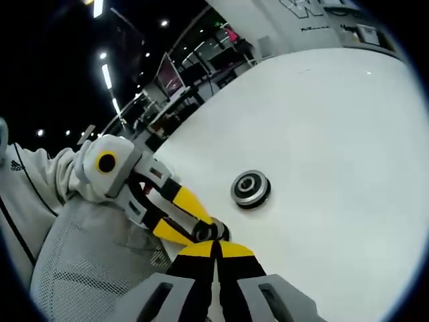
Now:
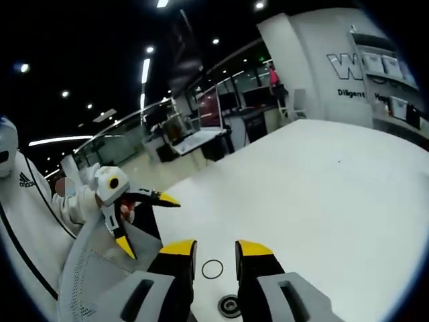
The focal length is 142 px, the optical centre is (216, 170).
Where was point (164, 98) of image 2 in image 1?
[136, 95]
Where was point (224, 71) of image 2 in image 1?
[185, 48]
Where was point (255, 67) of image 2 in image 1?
[213, 34]
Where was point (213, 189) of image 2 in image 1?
[186, 136]
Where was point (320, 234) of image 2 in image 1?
[304, 124]
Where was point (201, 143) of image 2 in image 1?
[169, 107]
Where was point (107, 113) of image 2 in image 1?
[87, 130]
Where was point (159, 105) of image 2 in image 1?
[134, 103]
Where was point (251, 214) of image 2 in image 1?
[221, 136]
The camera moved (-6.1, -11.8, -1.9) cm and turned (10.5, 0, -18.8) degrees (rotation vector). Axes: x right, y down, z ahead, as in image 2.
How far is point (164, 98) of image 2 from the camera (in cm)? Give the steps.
Match in image 1: (136, 95)
Lens distortion: too large to triangulate
Depth ≈ 447.4 cm
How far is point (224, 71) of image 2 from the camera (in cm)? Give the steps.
Match in image 1: (185, 48)
Lens distortion: too large to triangulate
Depth ≈ 351.4 cm
